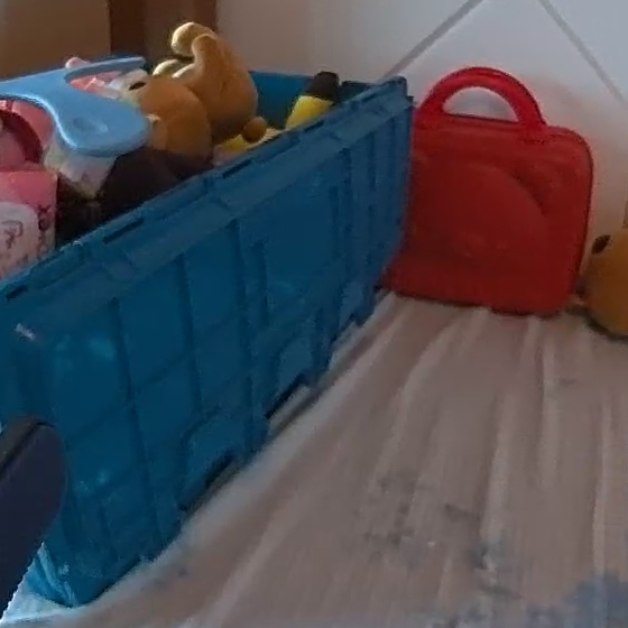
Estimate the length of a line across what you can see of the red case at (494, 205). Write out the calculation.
Real size ≈ 28.2 cm
Edges: (477, 305), (517, 81)
Size in the image = √((517 − 477)² + (305 − 81)²) = 228 px
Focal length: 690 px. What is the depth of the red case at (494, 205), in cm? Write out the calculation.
Depth = focal length × real size / size in the image = 690 × 28.2 / 228 = 85.3 cm
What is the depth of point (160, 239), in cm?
38.3
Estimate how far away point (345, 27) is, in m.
0.948
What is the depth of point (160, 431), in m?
0.401
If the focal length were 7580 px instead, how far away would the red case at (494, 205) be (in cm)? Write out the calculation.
Depth = focal length × real size / size in the image = 7580 × 28.2 / 228 = 937.5 cm
